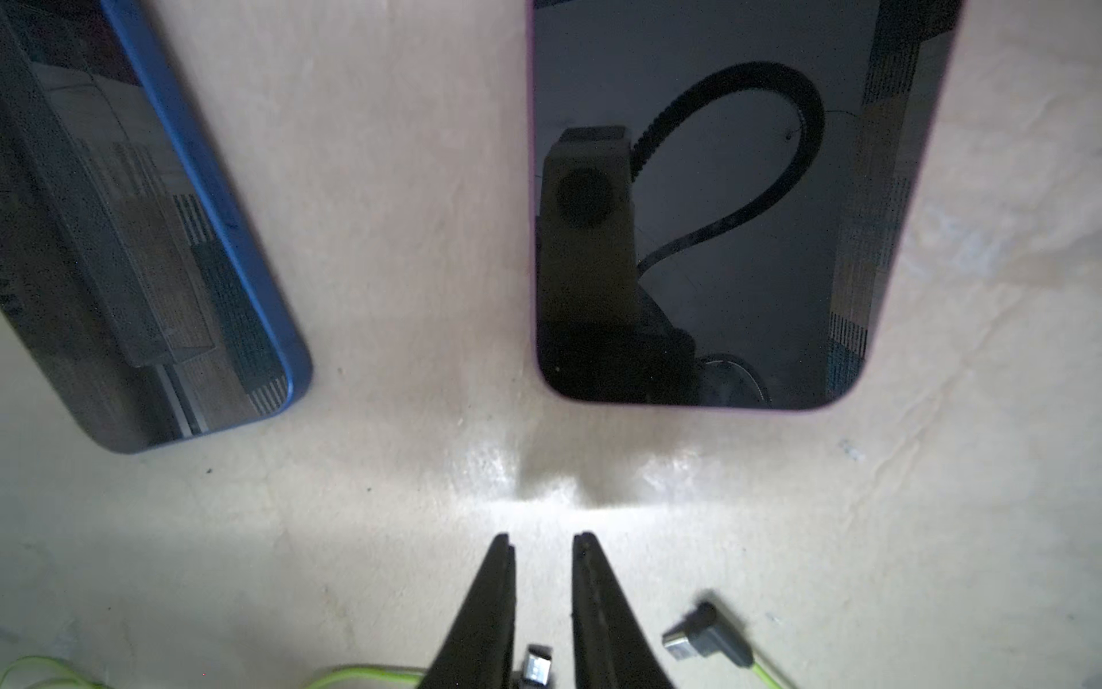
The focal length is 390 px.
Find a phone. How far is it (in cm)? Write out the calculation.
Location: (732, 125)
Endpoints: (534, 204), (906, 204)
Apparent size = 906 − 534 = 372 px
True size ≈ 7.8 cm
Depth = focal length × true size ÷ apparent size = 390 × 7.8 ÷ 372 = 8.2 cm
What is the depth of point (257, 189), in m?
0.093
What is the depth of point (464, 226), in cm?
9.0
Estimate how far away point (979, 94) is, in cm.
7.4
